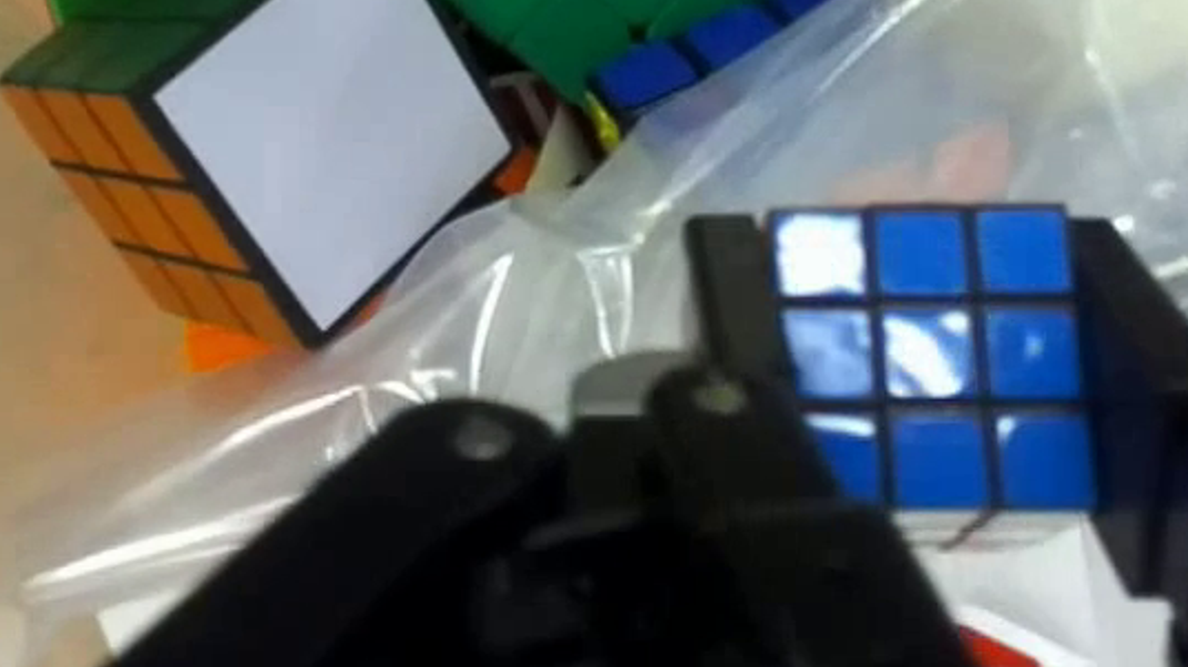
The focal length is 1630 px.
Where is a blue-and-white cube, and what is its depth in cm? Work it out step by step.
Position in the image: (929, 304)
Opposite edges: (927, 207), (946, 545)
Apparent size = sqrt((946 - 927)^2 + (545 - 207)^2) = 339 px
Physical size ≈ 3.2 cm
Distance = focal length * physical size / apparent size = 1630 * 3.2 / 339 = 15.4 cm
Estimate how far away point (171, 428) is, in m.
0.252
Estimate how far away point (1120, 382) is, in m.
0.145
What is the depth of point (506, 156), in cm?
29.0
